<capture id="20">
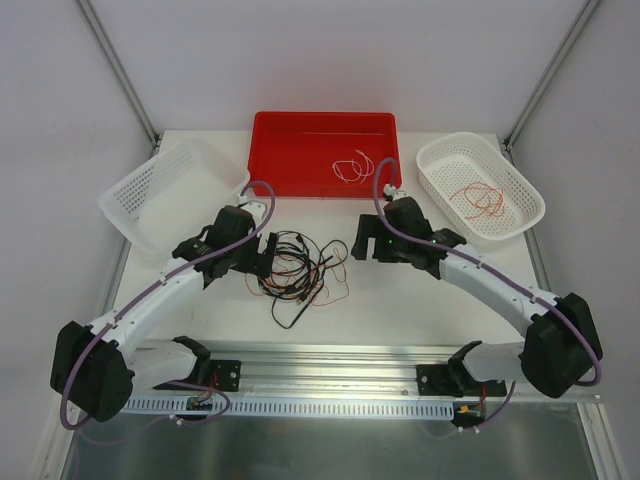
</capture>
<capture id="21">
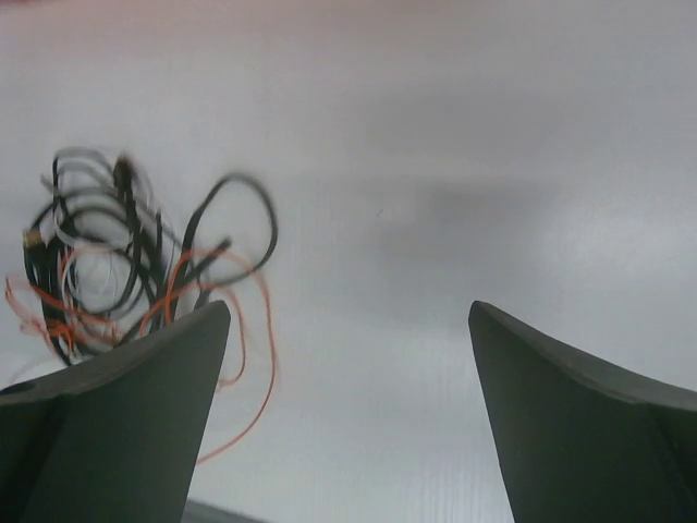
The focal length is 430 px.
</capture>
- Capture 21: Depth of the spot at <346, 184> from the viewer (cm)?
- It's roughly 28.6 cm from the lens.
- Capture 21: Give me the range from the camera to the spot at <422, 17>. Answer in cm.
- 25.6 cm, roughly.
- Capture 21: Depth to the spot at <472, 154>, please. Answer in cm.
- Depth: 25.7 cm.
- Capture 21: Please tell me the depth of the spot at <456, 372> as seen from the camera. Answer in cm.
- 27.9 cm.
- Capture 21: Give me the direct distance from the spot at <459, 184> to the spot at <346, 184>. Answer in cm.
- Around 7.3 cm, point to point.
